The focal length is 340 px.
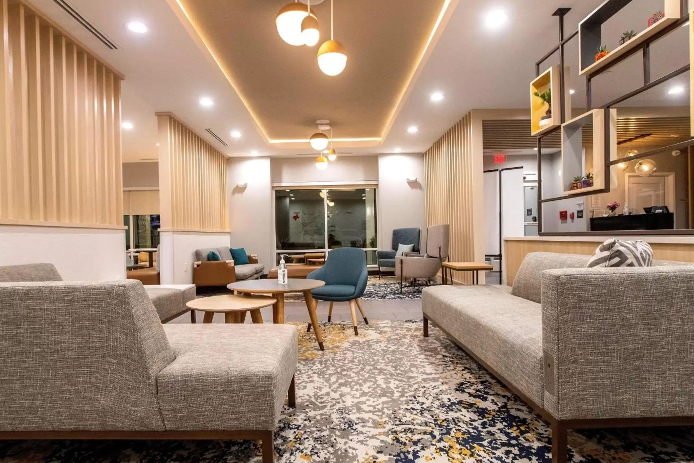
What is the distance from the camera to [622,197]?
7989 millimetres

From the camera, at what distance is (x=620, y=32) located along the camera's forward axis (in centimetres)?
367

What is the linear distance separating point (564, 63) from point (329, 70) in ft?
8.12

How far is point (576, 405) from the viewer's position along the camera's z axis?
1.28m

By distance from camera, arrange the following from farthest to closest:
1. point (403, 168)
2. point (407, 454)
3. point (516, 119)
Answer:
point (403, 168) > point (516, 119) > point (407, 454)

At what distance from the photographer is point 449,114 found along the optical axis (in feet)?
19.1

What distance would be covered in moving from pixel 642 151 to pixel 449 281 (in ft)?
19.7

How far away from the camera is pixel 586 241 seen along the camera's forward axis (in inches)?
107

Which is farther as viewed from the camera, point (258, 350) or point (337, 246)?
point (337, 246)

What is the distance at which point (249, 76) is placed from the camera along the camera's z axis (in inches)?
180

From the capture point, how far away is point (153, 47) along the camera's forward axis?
11.4 feet

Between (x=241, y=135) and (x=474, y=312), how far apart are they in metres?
5.78

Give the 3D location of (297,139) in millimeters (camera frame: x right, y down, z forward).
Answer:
(-1144, -2069, 7734)

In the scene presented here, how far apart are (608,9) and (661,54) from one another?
2.21 metres

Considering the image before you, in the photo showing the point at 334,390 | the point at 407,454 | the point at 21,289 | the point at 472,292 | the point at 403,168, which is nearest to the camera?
the point at 21,289

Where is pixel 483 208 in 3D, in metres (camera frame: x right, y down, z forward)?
(2.33, -0.38, 5.97)

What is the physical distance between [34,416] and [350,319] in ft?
9.81

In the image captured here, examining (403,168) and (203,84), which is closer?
(203,84)

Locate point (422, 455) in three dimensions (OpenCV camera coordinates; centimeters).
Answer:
(32, 96, 144)

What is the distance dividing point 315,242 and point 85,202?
5715mm

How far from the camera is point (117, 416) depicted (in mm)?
1198

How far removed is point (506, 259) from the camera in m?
3.97

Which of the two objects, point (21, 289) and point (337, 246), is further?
point (337, 246)
